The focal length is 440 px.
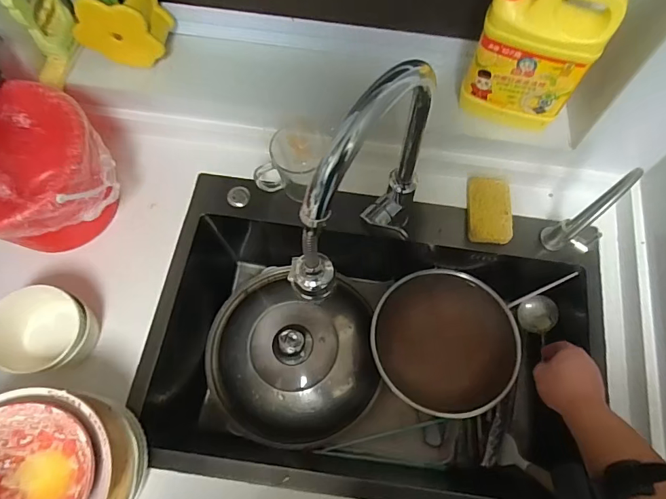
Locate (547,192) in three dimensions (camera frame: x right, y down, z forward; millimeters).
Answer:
(376, -99, 735)

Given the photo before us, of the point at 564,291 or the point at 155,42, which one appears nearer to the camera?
the point at 155,42

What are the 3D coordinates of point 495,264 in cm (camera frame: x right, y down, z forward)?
(32.9, 3.1, 85.4)

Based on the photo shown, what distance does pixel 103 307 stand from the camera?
0.700 m

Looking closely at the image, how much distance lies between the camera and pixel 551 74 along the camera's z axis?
0.547 metres

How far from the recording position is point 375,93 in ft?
1.115

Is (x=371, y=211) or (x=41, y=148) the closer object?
(x=371, y=211)

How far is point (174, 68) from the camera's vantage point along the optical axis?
0.738 m

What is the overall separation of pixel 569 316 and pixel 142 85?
82.4cm

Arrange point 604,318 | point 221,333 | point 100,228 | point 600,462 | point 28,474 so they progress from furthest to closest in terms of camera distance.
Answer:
point 221,333 → point 100,228 → point 604,318 → point 28,474 → point 600,462

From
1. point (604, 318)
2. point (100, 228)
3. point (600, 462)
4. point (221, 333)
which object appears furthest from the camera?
point (221, 333)

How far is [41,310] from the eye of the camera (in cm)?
64.8

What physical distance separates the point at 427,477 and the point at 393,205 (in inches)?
19.14

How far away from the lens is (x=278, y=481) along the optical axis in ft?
1.896

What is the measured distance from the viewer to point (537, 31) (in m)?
0.512

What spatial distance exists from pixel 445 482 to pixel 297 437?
269 millimetres

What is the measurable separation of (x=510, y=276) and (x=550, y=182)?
206 millimetres

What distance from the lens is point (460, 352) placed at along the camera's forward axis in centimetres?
86.3

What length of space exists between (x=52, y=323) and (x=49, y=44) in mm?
414

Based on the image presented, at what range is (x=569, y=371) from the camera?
0.532m

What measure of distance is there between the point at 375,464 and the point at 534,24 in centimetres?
71.8

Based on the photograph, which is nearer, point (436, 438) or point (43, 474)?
point (43, 474)

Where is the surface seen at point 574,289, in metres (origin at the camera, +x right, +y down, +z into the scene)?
(0.424, 0.070, 0.734)
